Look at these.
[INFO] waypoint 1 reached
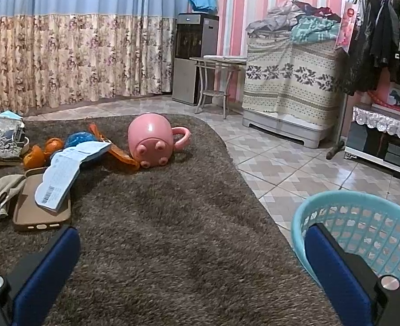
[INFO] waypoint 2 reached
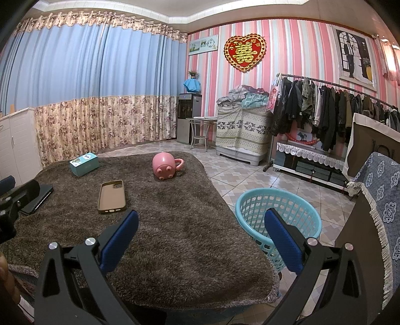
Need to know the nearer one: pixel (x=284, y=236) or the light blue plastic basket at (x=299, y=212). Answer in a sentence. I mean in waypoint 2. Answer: Depth-wise, of pixel (x=284, y=236) and the light blue plastic basket at (x=299, y=212), the nearer is pixel (x=284, y=236).
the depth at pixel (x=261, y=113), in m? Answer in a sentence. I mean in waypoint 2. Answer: Along the camera's viewing axis, pixel (x=261, y=113) is 1.84 meters out.
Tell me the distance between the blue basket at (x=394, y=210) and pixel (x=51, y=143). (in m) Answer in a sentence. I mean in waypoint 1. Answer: The direct distance between the blue basket at (x=394, y=210) and pixel (x=51, y=143) works out to 0.59 meters.
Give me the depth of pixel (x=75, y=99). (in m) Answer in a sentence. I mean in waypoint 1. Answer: Measured from the camera, pixel (x=75, y=99) is 2.53 meters away.
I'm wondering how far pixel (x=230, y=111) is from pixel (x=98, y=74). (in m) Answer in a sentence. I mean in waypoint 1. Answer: The straight-line distance between pixel (x=98, y=74) and pixel (x=230, y=111) is 1.44 meters.
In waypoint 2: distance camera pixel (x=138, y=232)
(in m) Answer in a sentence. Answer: The range from the camera to pixel (x=138, y=232) is 0.26 meters.
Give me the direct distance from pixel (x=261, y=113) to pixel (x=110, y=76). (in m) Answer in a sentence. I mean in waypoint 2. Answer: The segment joining pixel (x=261, y=113) and pixel (x=110, y=76) has a length of 2.43 meters.
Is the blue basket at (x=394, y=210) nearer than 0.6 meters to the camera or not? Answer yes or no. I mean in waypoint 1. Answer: yes
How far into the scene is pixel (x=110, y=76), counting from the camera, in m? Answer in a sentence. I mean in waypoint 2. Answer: The photo places pixel (x=110, y=76) at a depth of 1.92 meters.
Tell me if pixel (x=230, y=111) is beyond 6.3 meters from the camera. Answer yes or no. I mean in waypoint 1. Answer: no
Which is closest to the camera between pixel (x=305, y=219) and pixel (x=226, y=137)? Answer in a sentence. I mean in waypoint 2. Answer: Between pixel (x=305, y=219) and pixel (x=226, y=137), the one closer to the camera is pixel (x=305, y=219).
